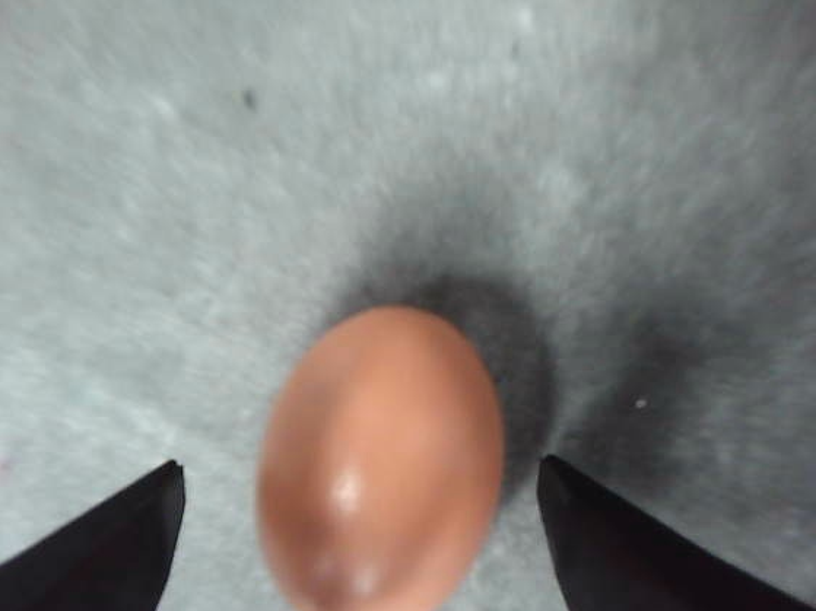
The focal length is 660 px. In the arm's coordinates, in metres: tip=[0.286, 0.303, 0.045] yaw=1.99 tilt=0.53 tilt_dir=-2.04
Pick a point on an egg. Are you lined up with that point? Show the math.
Egg: pixel (383, 461)
Spot straight below the gripper: (365, 479)
Error right in the image ≈ 0.009 m
Error up in the image ≈ 0.007 m
Image right, in the arm's axes = (cos(yaw), sin(yaw)) = (cos(1.99), sin(1.99)) = (-0.407, 0.913)
Image up, in the arm's axes = (-sin(yaw), cos(yaw)) = (-0.913, -0.407)
Move = error right × image right + error up × image up = 0.009 × (-0.407, 0.913) + 0.007 × (-0.913, -0.407) = (-0.010, 0.005) m
Goal = tip + move = (0.286, 0.303) + (-0.010, 0.005) = (0.276, 0.308) m
Length of the move = √((-0.010)² + 0.005²) = 0.011 m
Lined up (within 0.02 m)? 0.011 < 0.02, so yes
